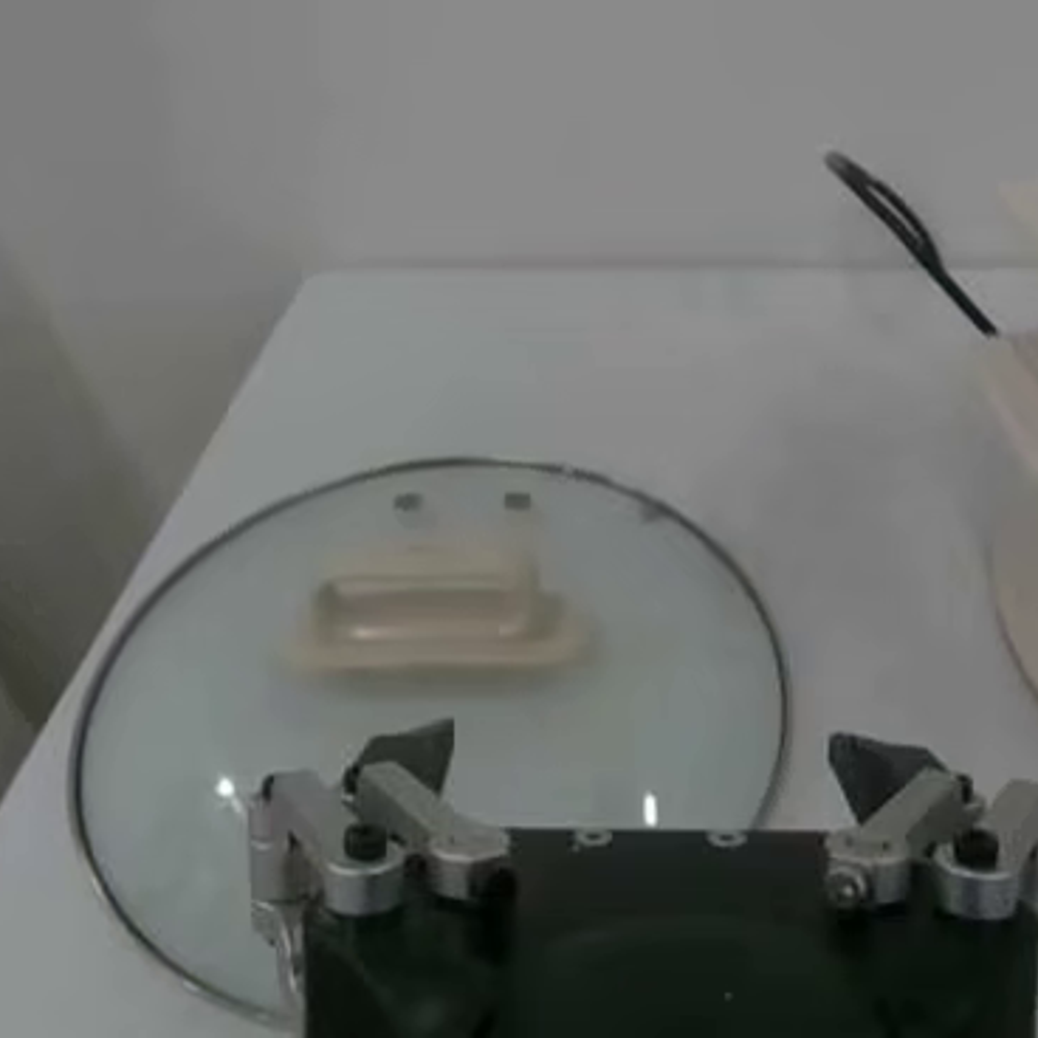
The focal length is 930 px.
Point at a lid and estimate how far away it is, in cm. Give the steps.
Location: (497, 596)
Edges: (80, 836), (741, 574)
Apparent span = √((741 - 80)² + (836 - 574)²) = 711 px
Real span ≈ 27.8 cm
Depth = focal length · real span / apparent span = 930 · 27.8 / 711 = 36.4 cm
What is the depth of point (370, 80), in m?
0.575
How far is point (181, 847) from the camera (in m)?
0.320
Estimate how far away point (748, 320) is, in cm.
59.3
